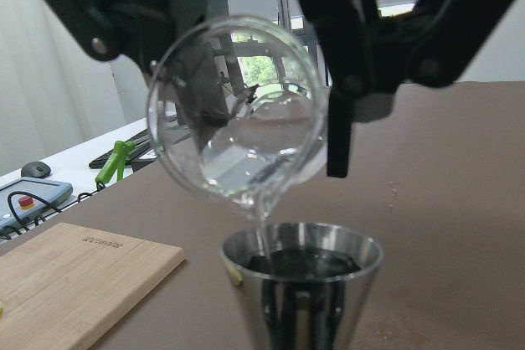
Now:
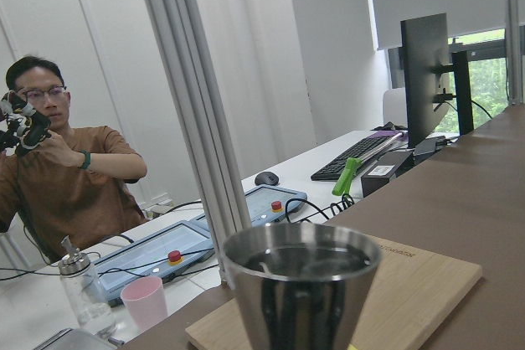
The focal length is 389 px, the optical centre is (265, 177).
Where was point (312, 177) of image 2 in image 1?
[91, 165]
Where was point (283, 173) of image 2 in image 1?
[60, 163]
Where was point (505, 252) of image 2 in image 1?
[218, 230]
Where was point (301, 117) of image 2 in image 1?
[107, 100]
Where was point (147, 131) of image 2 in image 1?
out of view
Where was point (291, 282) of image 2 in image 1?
on the gripper
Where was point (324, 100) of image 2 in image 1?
[131, 81]
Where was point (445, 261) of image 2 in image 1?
[149, 248]
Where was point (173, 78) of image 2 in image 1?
out of view
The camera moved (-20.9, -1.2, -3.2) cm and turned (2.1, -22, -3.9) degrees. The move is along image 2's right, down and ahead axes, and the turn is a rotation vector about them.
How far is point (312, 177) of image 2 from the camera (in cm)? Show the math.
Match in image 1: (91, 165)
Lens distortion: small
With the camera's turn undone = (91, 165) rotated by (-2.1, 22, 3.9) degrees = (251, 174)
Disparity in x = 251 - 312 = -61 px
Pixels from centre = 251 - 265 = -14 px
Depth = (focal length × move right - pixels from centre × move ahead) / disparity = (389 × (-20.9) - (-14) × (-3.2)) / (-61) = (-8130.1 - 44.8) / (-61) = -8174.9 / (-61) = 134.0 cm
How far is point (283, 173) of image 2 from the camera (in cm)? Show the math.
Match in image 1: (60, 163)
Lens distortion: small
With the camera's turn undone = (60, 163) rotated by (-2.1, 22, 3.9) degrees = (226, 171)
Disparity in x = 226 - 283 = -57 px
Pixels from centre = 226 - 265 = -39 px
Depth = (focal length × move right - pixels from centre × move ahead) / disparity = (389 × (-20.9) - (-39) × (-3.2)) / (-57) = (-8130.1 - 124.8) / (-57) = -8254.9 / (-57) = 144.8 cm
